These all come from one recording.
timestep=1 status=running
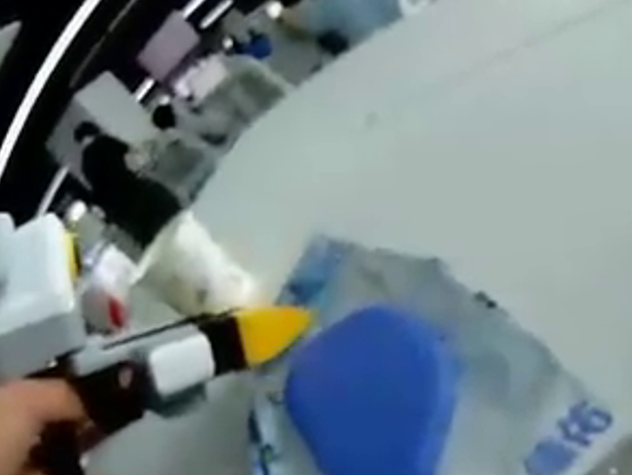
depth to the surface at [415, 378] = 15.3 centimeters
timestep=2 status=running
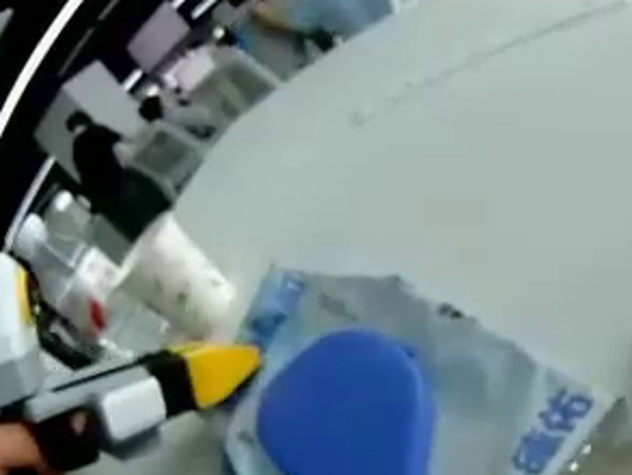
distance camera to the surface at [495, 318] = 16.8 centimeters
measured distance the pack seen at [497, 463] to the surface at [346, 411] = 7.0 centimeters
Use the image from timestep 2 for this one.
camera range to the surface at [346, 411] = 16.4 centimeters
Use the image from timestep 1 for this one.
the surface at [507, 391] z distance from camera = 12.4 centimeters
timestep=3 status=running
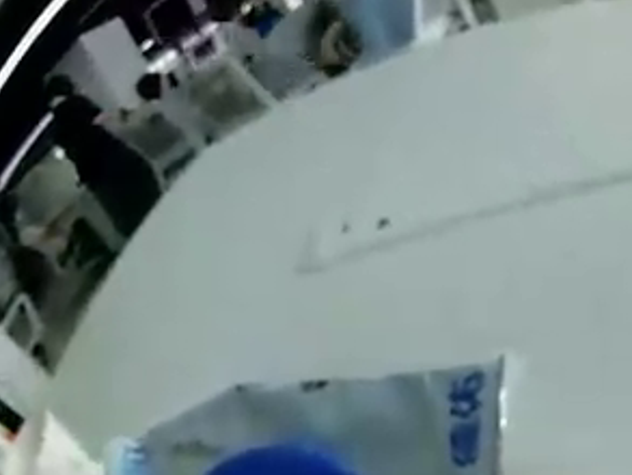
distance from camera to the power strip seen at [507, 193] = 27.4 centimeters
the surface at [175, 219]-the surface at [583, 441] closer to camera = the surface at [583, 441]
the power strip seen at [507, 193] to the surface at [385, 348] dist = 13.1 centimeters
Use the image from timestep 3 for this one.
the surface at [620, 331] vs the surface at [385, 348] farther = the surface at [385, 348]
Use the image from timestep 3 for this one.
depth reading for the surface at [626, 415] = 12.8 centimeters
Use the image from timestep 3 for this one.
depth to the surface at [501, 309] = 20.3 centimeters
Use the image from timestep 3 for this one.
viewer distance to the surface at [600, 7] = 55.9 centimeters
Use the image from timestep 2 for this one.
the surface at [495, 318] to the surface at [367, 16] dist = 207.2 centimeters
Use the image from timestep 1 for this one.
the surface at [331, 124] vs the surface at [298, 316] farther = the surface at [331, 124]
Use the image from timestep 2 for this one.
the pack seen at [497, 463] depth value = 10.4 centimeters
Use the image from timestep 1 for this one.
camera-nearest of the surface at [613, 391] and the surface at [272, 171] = the surface at [613, 391]
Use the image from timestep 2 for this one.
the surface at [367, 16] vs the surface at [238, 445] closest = the surface at [238, 445]
